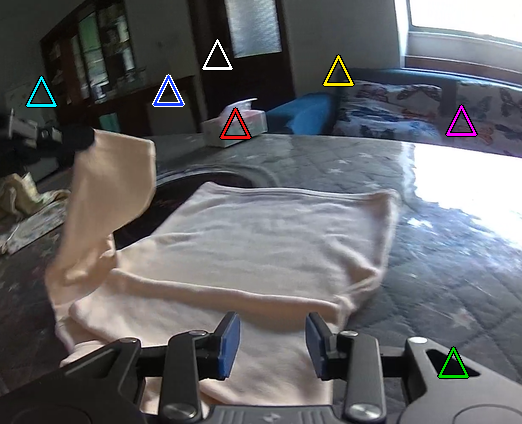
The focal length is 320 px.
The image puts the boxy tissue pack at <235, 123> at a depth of 0.7 m.
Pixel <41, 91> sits 3.6 m from the camera.
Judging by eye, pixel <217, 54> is 2.6 m from the camera.
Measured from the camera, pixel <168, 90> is 2.5 m away.
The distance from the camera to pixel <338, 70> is 1.9 m.
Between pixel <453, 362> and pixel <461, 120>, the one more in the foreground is pixel <453, 362>.
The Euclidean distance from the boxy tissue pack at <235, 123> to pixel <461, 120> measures 1.5 m.
